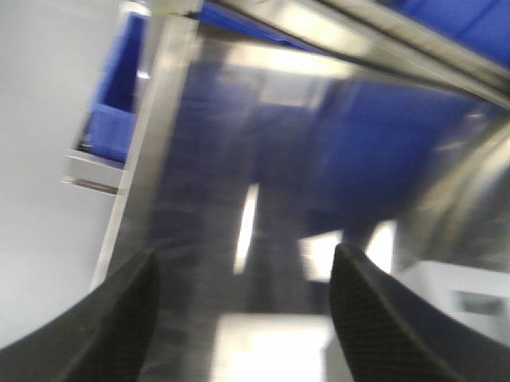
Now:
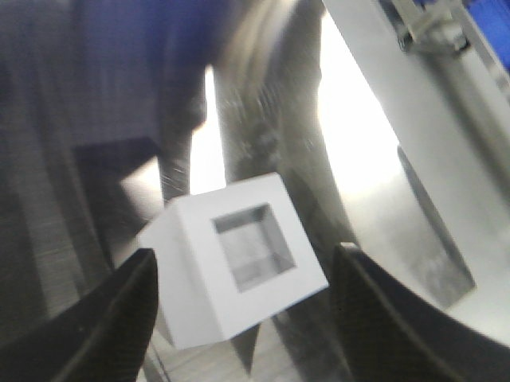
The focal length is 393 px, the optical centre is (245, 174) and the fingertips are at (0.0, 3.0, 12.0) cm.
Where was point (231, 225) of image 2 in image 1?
[467, 308]
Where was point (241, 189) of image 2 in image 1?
[483, 275]
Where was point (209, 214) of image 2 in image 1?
[455, 285]
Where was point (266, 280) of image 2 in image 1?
out of view
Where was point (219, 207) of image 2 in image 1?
[463, 283]
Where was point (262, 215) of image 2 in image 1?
[495, 310]
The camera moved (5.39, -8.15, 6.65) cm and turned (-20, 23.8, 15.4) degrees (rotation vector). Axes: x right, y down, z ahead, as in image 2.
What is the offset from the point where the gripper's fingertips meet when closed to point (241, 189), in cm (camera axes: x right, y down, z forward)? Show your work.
In image 1: (483, 275)
Lens distortion: small
Without the rotation = (483, 275) rotated by (20, -23.8, -15.4) degrees = (294, 94)
Shift in y = 94 - 189 = -95 px
Pixels from centre = 94 - 174 = -80 px
Depth = (focal length * move down - pixels from centre * move ahead) / shift = (393 * (-8.15) - (-80) * 6.65) / (-95) = (-3202.95 - (-532)) / (-95) = -2670.95 / (-95) = 28.1 cm
Right of the camera = (x - centre x) * depth / focal length = (241 - 245) * 28.1 / 393 = -0.3 cm
Down from the camera = (y - centre y) * depth / focal length = (189 - 174) * 28.1 / 393 = 1.1 cm
Offset = (right, down, depth) - fingertips = (-0.3, 1.1, 28.1) - (0.0, 3.0, 12.0) = (-0.3, -1.9, 16.1) cm
Would closing now pinch that exact spot? no
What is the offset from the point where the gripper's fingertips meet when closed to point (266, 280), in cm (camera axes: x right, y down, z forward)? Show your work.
In image 1: out of view, so can't triangulate
Depth: about 25.3 cm
Right of the camera = (x - centre x) * depth / focal length = (266 - 245) * 25.3 / 393 = 1.4 cm
Down from the camera = (y - centre y) * depth / focal length = (280 - 174) * 25.3 / 393 = 6.8 cm
Offset = (right, down, depth) - fingertips = (1.4, 6.8, 25.3) - (0.0, 3.0, 12.0) = (1.4, 3.8, 13.3) cm
Would closing now pinch that exact spot? no
